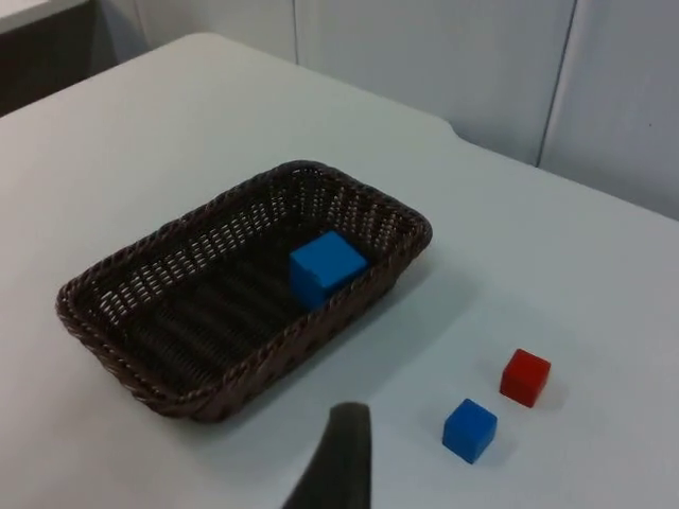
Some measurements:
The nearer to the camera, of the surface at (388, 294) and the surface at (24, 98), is the surface at (388, 294).
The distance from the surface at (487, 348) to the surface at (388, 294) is 10.7 cm.
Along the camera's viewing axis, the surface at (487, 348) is 56.9 cm out.
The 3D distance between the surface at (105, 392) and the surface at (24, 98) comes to 99.7 cm.
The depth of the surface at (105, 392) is 53.8 cm.
